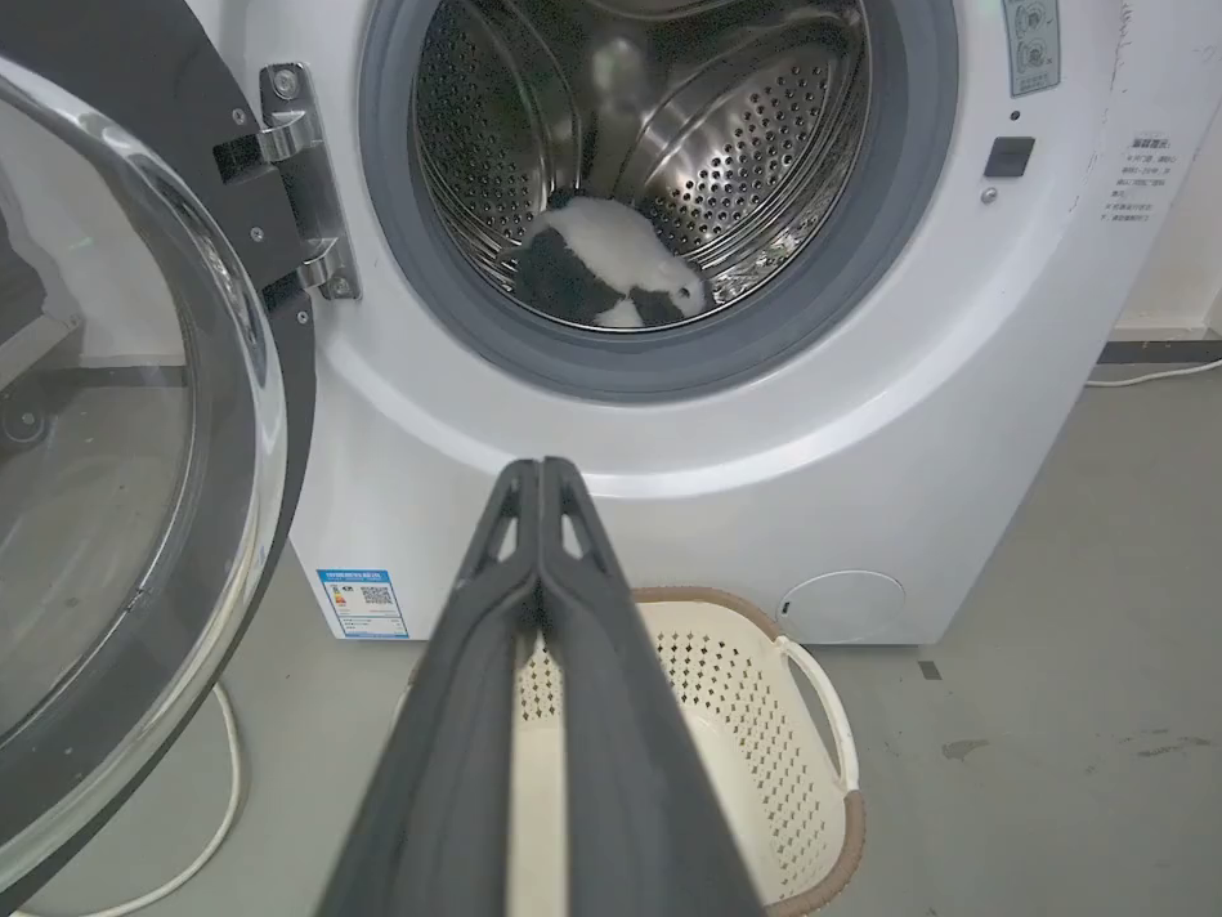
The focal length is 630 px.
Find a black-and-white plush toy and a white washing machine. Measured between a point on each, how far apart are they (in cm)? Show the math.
Black-and-white plush toy: at (600, 277), depth ≈ 60.4 cm
White washing machine: at (904, 152), depth ≈ 34.7 cm
Offset in the image plane ≈ 15.1 cm
Depth offset = 60.4 − 34.7 = 25.7 cm
Total distance = √(offset in the image plane² + depth offset²) = √(15.1² + 25.7²) = 29.8 cm
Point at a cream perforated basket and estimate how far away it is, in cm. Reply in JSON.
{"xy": [789, 796], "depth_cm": 46.6}
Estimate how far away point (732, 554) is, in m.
0.533
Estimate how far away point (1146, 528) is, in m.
0.732
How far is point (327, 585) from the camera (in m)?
0.591
